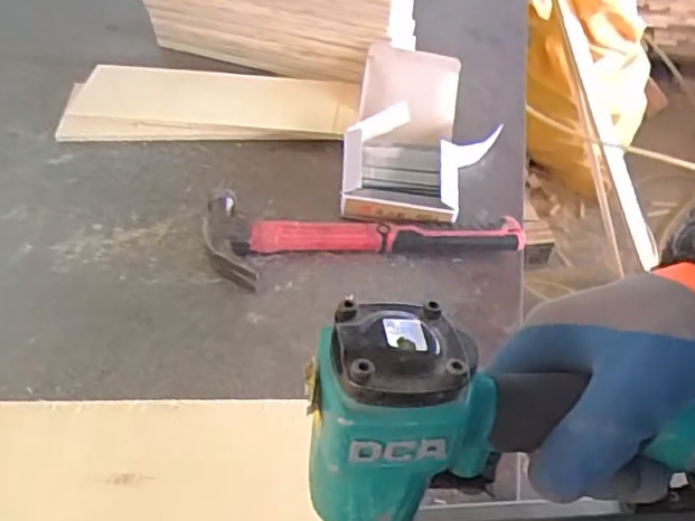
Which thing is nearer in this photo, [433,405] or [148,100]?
[433,405]

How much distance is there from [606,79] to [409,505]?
1623 mm

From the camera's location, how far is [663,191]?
200.7 cm

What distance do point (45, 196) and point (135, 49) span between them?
353mm

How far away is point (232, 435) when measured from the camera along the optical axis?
0.401 m

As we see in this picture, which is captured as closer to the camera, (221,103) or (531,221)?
(221,103)

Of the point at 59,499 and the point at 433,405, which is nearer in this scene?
the point at 433,405

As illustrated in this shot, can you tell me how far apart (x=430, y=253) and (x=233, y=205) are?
0.214 meters

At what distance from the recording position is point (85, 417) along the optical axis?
41.1 cm

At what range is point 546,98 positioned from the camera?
164.8cm

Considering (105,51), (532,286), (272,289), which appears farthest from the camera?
(532,286)

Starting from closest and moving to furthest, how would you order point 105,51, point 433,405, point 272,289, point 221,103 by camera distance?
point 433,405 → point 272,289 → point 221,103 → point 105,51

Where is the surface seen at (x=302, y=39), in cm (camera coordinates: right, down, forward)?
(-5.9, -29.1, 88.4)

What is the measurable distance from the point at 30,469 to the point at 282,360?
24.1 cm

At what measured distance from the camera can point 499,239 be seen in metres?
0.701

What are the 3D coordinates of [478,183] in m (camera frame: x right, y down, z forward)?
(0.153, -0.090, 0.785)

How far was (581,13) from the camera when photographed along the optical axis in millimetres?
1595

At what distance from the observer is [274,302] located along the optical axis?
63.9cm

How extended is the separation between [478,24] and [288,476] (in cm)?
84.8

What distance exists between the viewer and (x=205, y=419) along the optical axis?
410 mm

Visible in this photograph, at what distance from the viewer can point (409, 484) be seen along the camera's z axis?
0.892 ft

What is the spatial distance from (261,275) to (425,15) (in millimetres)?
560

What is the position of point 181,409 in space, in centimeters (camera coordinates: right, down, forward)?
(-10.3, 9.3, 41.7)
